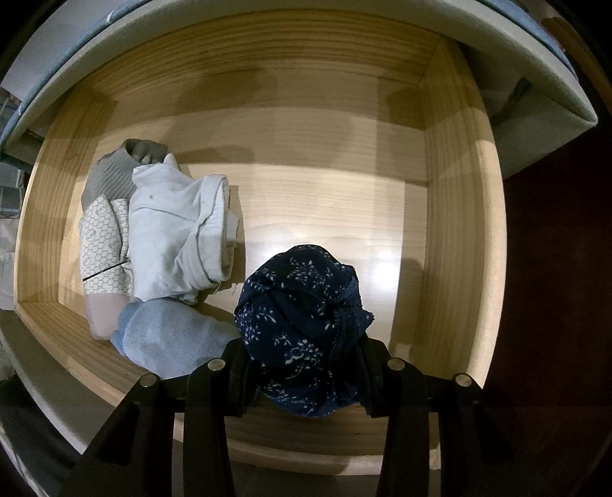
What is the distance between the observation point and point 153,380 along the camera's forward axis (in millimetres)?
63

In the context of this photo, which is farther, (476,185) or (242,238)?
(242,238)

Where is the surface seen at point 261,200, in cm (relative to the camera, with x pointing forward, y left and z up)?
(14.7, 2.9, 3.9)

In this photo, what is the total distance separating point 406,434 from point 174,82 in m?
0.306

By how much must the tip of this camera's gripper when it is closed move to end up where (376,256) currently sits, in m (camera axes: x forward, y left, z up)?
(0.013, -0.043, 0.039)

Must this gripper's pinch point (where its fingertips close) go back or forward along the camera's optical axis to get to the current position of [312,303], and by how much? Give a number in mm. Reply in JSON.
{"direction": "back", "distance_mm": 38}

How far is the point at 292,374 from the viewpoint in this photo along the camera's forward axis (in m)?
0.083

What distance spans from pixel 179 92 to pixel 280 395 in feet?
0.841

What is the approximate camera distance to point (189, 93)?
0.160 meters

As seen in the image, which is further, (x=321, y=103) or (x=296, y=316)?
(x=321, y=103)

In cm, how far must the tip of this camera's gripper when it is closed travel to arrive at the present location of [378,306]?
4.6

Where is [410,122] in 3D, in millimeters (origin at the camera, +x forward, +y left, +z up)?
(149, -82, 108)

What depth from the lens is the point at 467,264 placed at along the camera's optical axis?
0.275 ft

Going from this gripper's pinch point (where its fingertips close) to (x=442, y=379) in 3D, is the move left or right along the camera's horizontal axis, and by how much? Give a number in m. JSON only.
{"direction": "right", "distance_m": 0.051}

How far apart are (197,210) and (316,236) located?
0.081m

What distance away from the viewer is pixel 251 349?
8.4 centimetres

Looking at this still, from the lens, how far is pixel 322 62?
15.4cm

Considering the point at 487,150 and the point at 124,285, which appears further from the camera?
the point at 124,285

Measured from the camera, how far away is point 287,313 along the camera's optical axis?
8.7cm

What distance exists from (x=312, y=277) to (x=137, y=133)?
0.220m

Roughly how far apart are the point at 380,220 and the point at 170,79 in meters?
0.253

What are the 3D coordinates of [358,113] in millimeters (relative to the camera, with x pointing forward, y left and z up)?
(151, -40, 112)

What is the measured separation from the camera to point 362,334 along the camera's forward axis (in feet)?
0.323

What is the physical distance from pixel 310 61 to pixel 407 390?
240 mm

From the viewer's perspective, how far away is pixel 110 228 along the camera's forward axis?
0.148m
